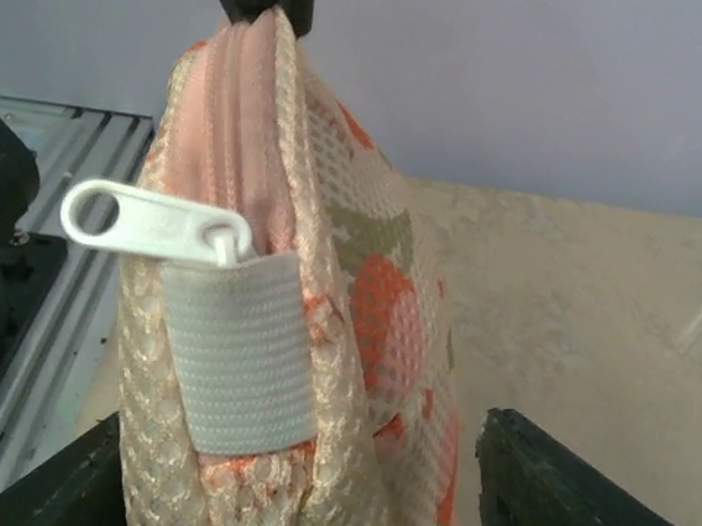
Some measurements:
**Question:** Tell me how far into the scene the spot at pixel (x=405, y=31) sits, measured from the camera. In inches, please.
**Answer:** 20.9 in

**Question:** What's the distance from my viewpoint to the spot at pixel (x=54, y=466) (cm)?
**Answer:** 7.2 cm

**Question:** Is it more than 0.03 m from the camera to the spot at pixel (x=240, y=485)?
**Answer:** Yes

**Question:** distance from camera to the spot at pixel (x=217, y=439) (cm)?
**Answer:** 6.4 cm

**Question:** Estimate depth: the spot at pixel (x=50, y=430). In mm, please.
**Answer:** 318 mm

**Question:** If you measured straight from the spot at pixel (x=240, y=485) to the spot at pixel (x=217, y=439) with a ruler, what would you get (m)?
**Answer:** 0.006 m

